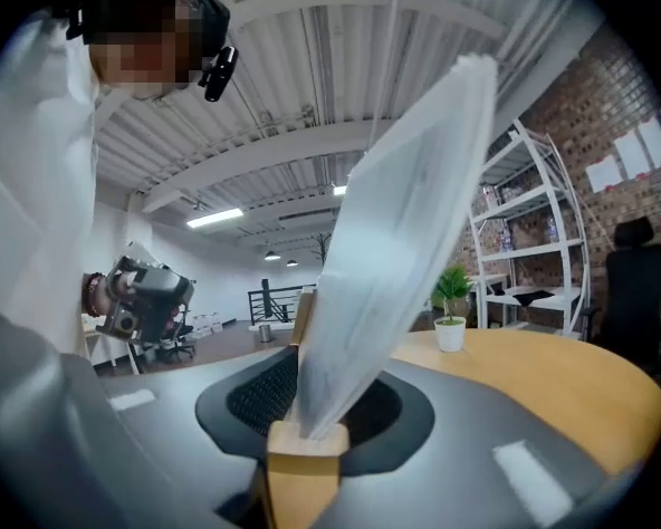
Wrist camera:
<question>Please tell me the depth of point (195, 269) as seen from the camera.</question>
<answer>Approx. 3.78 m.</answer>
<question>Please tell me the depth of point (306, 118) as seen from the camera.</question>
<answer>Approx. 1.89 m.</answer>
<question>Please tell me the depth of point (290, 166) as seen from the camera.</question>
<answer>Approx. 2.87 m.</answer>
